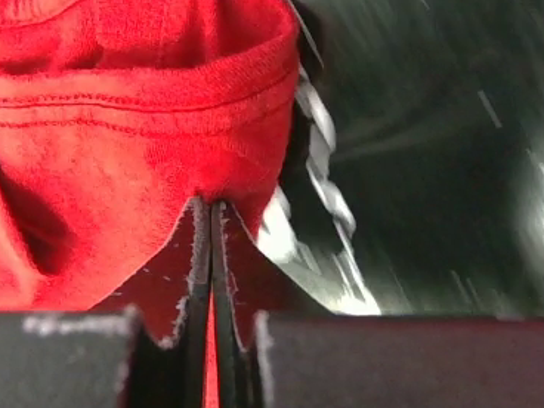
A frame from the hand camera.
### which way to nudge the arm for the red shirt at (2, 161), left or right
For the red shirt at (2, 161), it's left.

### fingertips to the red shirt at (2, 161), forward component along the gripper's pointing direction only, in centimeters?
The red shirt at (2, 161): 2.0cm.

